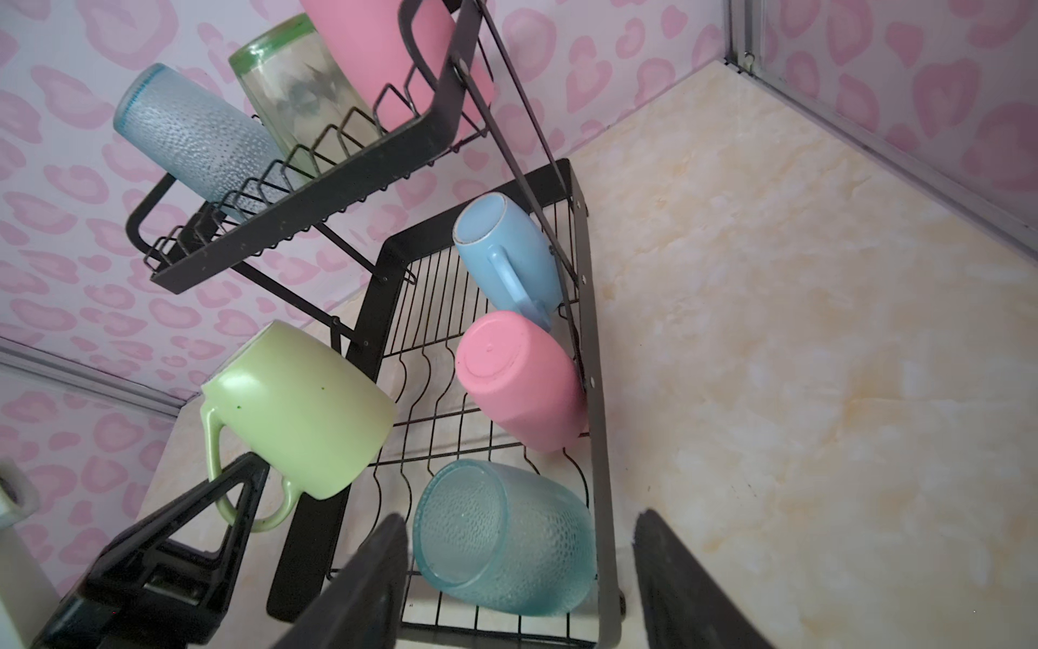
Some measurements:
To push the pale yellow-green mug aside, should the gripper travel along the left or right part of the frame? -> left
If the two objects switched spots, which would shift right in the camera's view, the pale yellow-green mug or the teal tumbler @ (503, 525)? -> the pale yellow-green mug
